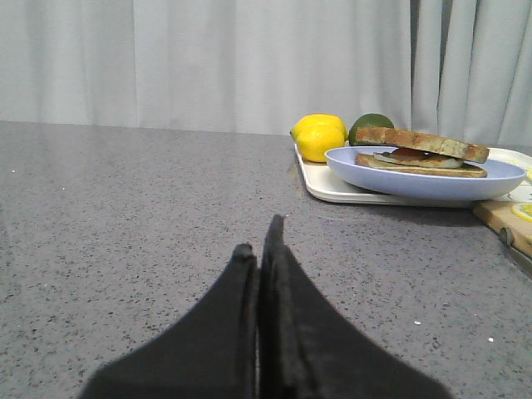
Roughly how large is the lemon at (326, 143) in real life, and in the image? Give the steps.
True size ≈ 7.0 cm
Opposite edges: (297, 143), (344, 143)
Apparent size = 344 − 297 = 47 px
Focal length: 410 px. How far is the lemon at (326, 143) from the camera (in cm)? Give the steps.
Distance from the camera = focal length × true size / apparent size = 410 × 7.0 / 47 = 61.1 cm
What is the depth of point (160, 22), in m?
0.71
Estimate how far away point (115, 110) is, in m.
0.76
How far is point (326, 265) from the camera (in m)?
0.33
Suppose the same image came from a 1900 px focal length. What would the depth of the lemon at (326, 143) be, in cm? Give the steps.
Distance from the camera = focal length × true size / apparent size = 1900 × 7.0 / 47 = 283.0 cm
